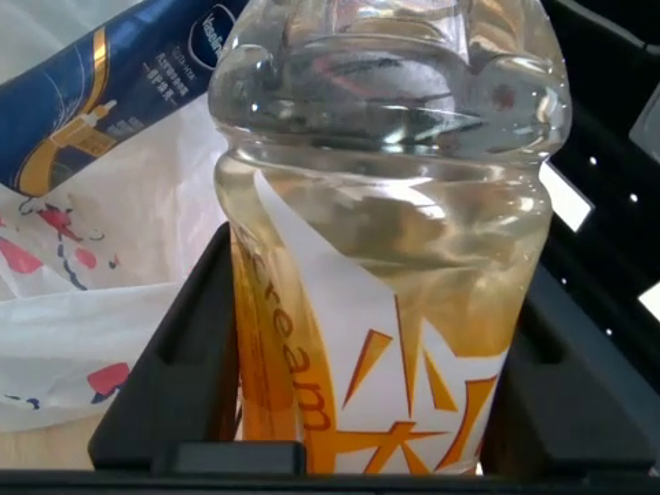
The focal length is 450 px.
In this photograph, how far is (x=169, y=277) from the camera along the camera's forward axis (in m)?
0.329

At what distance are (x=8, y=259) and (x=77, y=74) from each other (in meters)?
0.105

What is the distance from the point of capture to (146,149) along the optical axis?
341 mm

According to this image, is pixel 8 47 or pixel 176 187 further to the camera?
pixel 176 187

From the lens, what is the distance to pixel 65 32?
27.8cm

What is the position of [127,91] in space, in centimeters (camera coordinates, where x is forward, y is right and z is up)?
(23.6, -10.9, 8.4)

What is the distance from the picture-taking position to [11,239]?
25.2cm

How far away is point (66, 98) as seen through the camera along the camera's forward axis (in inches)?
8.80

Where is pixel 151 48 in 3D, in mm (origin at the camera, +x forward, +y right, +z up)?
(229, -93, 104)

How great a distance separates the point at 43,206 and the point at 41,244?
3.3cm

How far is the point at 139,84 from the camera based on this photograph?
0.780 ft

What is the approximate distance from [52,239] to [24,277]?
2.54 inches

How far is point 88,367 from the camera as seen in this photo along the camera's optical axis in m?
0.198

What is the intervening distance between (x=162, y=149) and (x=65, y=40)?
0.094 meters

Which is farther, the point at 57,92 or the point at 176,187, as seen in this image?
the point at 176,187

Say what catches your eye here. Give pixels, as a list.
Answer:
- orange label [266, 351]

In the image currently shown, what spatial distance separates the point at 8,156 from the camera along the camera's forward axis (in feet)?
0.753
